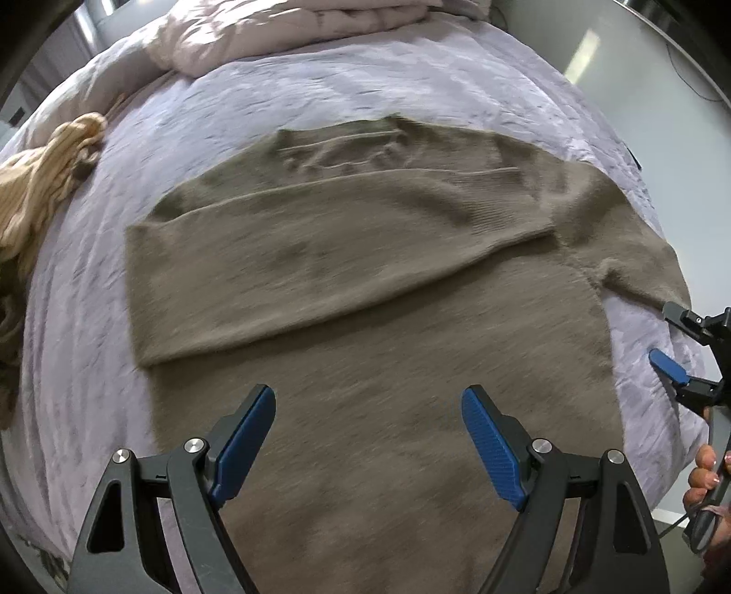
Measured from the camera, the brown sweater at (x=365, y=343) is 7.5 inches away.
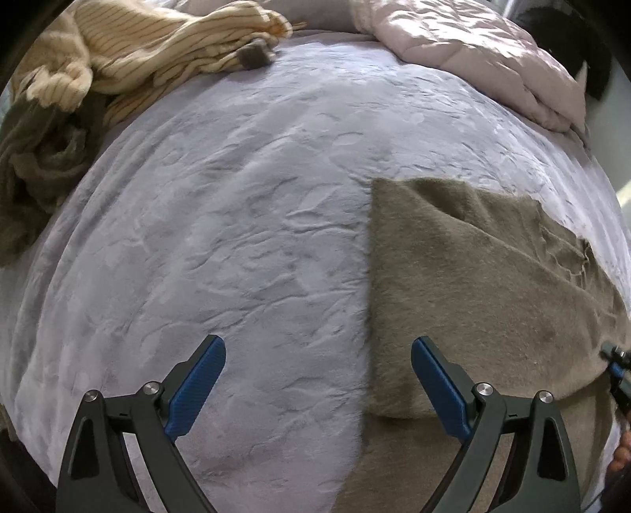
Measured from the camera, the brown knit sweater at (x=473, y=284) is 5.7 inches away.
